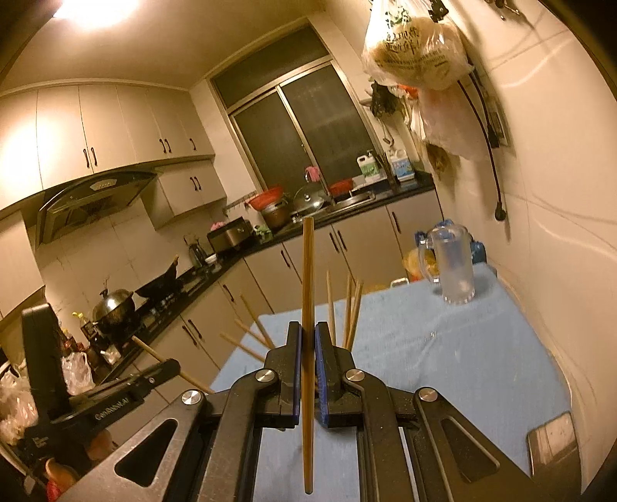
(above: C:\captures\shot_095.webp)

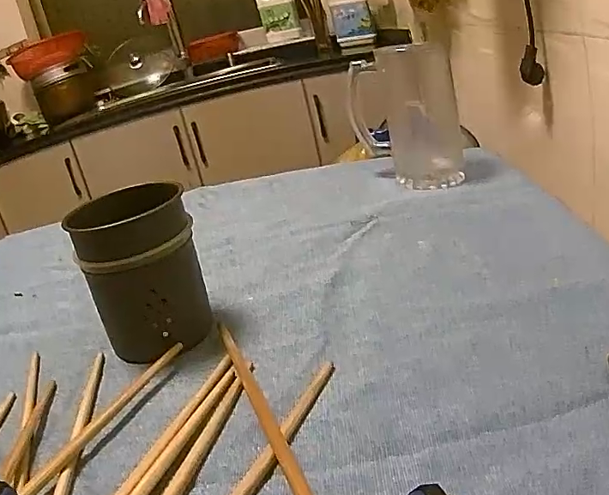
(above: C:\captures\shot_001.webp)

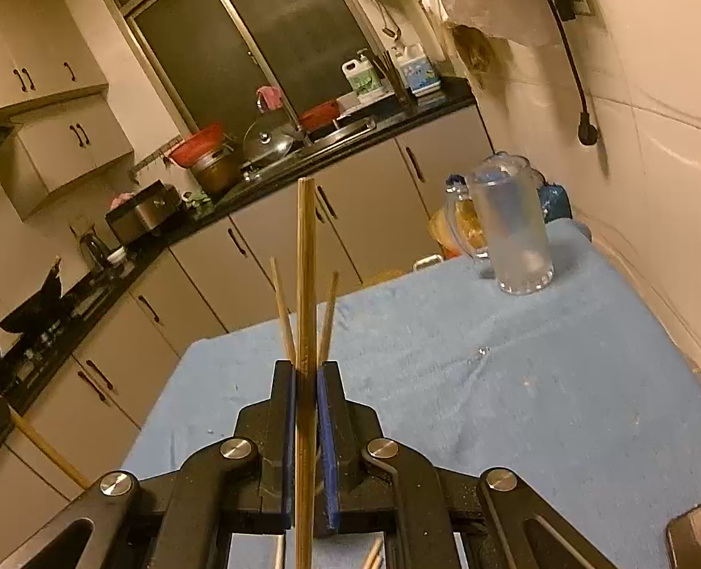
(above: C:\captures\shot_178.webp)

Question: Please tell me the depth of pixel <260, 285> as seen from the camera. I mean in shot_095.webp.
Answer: about 1.84 m

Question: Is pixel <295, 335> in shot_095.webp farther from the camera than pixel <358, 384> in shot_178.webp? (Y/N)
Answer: N

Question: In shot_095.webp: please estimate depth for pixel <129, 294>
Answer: about 1.06 m

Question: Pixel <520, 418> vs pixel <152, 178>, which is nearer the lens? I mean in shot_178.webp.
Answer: pixel <520, 418>

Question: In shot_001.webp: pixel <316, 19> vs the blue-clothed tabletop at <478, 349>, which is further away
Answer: pixel <316, 19>

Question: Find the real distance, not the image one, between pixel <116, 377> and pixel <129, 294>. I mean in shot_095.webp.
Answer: about 0.53 m

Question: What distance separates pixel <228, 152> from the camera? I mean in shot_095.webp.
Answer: about 1.98 m

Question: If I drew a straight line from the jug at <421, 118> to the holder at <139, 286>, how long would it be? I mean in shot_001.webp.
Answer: about 0.35 m

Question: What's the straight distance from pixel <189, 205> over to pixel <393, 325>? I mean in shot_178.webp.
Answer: about 1.72 m

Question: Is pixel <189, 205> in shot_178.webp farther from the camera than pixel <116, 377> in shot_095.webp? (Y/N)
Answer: Y

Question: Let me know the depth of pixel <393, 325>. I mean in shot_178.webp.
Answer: about 0.51 m

